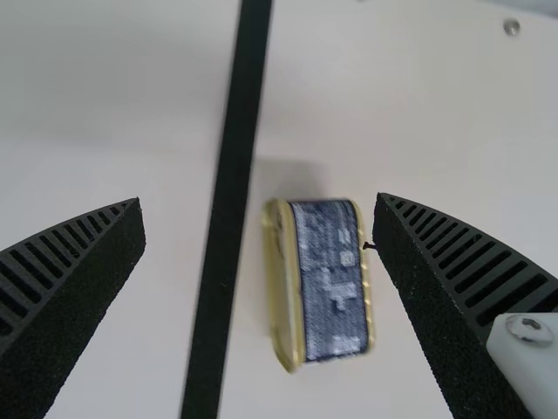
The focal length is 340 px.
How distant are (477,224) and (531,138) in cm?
9.6

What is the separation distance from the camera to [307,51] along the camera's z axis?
0.266 m

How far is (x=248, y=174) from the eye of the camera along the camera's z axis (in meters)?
0.247

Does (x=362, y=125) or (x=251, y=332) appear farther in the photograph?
(x=362, y=125)

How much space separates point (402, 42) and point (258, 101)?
134 millimetres

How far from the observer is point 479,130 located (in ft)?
0.936

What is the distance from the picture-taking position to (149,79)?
0.802ft

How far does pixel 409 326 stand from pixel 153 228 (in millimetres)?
199

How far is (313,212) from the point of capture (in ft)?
0.669

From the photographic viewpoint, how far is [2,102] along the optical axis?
0.742 feet

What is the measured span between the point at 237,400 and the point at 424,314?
18.5 cm

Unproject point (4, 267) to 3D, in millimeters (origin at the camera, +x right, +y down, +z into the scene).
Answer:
(-64, 14, 79)

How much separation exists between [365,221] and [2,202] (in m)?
0.248

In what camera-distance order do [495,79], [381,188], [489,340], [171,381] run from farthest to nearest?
[495,79] → [381,188] → [171,381] → [489,340]

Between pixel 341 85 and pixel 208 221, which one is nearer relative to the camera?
pixel 208 221

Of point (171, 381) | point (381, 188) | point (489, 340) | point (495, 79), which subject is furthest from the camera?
point (495, 79)

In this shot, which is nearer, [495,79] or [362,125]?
[362,125]

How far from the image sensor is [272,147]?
253 millimetres

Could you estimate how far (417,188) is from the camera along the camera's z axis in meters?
0.269

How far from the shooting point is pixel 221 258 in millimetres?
237

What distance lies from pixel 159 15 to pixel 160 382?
259mm

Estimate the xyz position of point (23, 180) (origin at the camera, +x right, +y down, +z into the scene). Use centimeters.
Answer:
(-16.9, -1.9, 22.3)

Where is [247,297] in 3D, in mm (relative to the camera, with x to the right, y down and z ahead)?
(-23, 61, 237)
